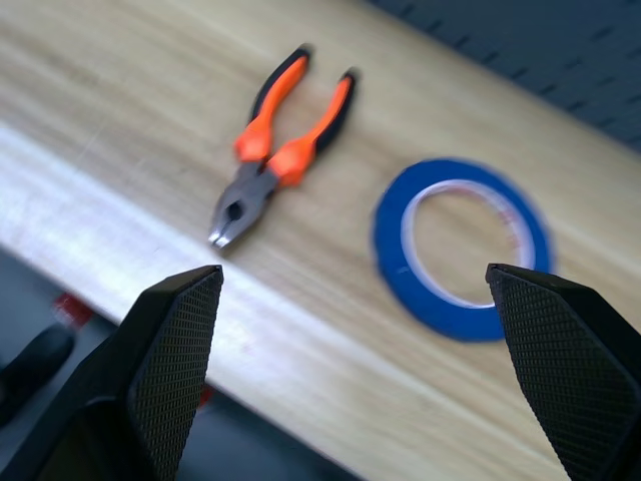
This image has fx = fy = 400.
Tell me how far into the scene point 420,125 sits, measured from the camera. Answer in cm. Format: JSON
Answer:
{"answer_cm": 26.3}
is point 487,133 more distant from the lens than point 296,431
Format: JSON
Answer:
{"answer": true}
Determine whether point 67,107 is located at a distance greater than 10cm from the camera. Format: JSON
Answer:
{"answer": true}
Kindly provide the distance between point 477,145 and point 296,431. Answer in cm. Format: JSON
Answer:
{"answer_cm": 21.2}
